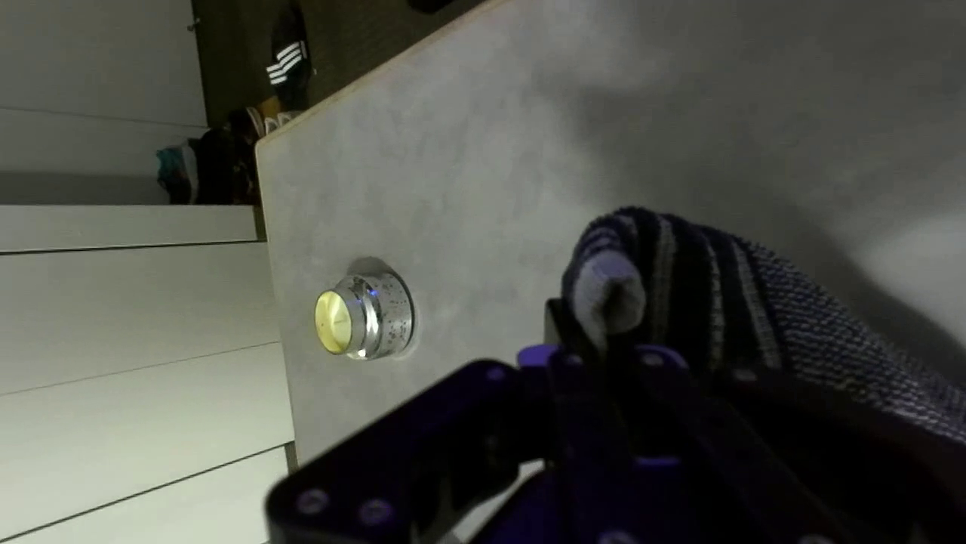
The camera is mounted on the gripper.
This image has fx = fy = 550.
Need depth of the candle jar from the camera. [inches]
about 18.9 inches
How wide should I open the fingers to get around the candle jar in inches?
about 3.4 inches
